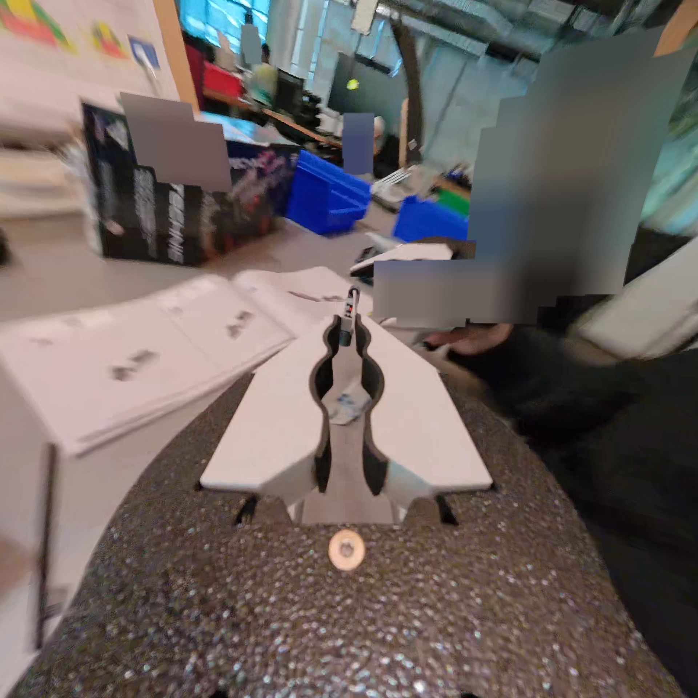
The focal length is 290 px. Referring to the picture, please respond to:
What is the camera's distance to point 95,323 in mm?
244

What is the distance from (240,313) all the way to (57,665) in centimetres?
28.3

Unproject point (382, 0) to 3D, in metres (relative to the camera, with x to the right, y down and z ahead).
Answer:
(0.570, -5.838, 4.911)

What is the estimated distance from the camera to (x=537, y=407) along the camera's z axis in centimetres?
32.8

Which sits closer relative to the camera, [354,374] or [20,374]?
[20,374]

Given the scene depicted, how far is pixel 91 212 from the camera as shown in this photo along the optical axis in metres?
0.288

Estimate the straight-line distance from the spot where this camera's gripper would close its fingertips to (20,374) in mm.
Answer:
221

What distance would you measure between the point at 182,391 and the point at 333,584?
218 millimetres

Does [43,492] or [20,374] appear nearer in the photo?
[43,492]

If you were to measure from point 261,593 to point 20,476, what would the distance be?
19.6 cm

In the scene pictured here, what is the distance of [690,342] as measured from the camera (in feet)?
6.391

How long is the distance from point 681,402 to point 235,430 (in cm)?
33.7

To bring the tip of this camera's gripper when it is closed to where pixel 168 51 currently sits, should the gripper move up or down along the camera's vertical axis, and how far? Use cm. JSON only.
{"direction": "up", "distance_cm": 35.9}

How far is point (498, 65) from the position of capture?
4.965 metres

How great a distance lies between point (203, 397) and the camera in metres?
0.231

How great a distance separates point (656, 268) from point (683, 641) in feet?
13.747

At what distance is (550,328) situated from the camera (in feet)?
3.400

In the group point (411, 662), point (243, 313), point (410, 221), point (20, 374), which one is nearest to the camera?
point (411, 662)

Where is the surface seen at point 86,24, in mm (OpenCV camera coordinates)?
(-265, -328, 296)

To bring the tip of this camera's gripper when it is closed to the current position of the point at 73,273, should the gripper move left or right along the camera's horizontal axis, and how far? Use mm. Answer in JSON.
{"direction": "left", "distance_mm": 264}

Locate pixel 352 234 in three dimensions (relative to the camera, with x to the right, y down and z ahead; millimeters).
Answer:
(9, -275, 706)

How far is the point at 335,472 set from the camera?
0.224m

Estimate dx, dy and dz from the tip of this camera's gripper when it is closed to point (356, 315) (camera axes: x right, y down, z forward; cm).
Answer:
(0.3, -0.1, -1.9)

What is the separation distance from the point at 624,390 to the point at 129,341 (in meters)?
0.464

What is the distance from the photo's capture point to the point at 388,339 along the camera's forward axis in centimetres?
11.4

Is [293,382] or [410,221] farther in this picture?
[410,221]

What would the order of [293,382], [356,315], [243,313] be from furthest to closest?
[243,313], [356,315], [293,382]
